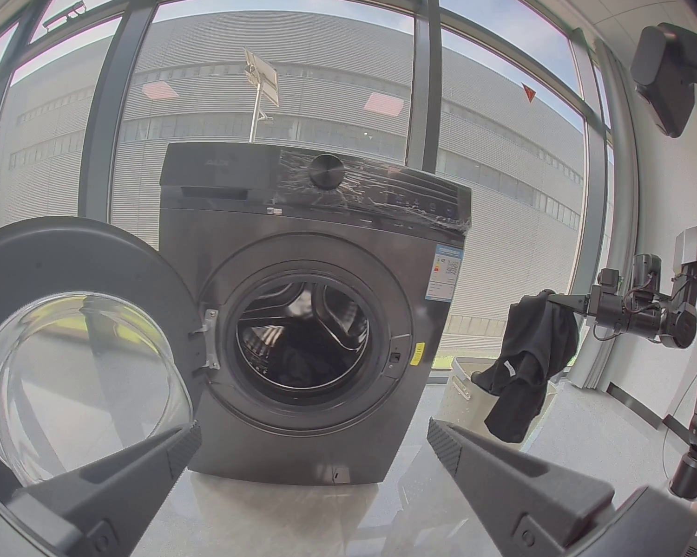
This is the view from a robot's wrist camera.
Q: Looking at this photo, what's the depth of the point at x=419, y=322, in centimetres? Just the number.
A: 49.1
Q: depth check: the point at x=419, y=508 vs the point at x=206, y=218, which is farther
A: point at x=419, y=508
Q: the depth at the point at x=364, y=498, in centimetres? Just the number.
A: 54.1
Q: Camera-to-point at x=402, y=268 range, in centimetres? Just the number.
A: 45.8
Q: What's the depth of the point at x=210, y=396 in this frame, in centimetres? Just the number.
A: 42.8
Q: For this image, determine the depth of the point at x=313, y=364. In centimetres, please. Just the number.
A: 62.0
